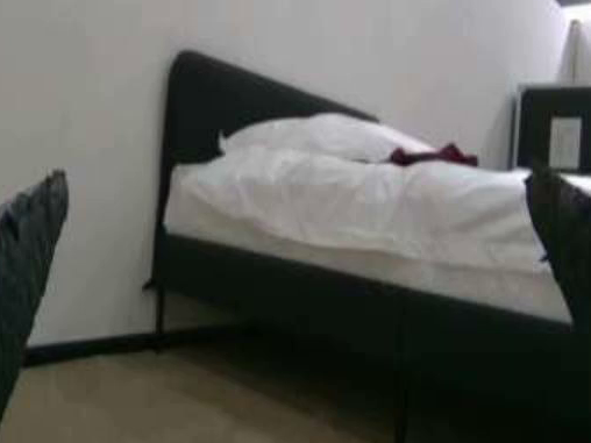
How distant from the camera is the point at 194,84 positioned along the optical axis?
1.952 meters

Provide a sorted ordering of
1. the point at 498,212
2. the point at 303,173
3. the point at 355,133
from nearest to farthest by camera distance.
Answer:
the point at 498,212, the point at 303,173, the point at 355,133

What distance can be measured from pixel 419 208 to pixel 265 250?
1.530 ft

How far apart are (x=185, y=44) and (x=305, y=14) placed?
66.9cm

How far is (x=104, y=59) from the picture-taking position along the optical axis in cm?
171.9

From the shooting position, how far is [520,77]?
440.4cm

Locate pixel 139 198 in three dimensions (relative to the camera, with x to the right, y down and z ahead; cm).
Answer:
(-52.3, -5.9, 186.7)

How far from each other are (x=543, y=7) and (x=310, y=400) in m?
4.002

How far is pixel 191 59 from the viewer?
6.343 ft

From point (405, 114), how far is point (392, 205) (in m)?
1.837

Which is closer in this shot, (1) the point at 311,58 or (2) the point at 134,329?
(2) the point at 134,329

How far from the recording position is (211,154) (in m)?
2.025

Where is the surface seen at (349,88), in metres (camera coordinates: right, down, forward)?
(0.253, -0.475, 2.714)

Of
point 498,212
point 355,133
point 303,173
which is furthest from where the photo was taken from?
point 355,133

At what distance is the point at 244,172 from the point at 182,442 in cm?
63.4

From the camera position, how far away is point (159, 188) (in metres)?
1.927

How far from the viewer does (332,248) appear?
56.67 inches

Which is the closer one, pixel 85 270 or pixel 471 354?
pixel 471 354

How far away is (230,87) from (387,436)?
3.487ft

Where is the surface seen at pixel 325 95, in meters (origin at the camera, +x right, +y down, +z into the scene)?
(0.130, -0.426, 2.568)

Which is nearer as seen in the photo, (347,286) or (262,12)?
(347,286)

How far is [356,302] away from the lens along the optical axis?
1.416 meters

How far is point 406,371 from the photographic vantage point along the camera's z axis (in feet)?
4.408
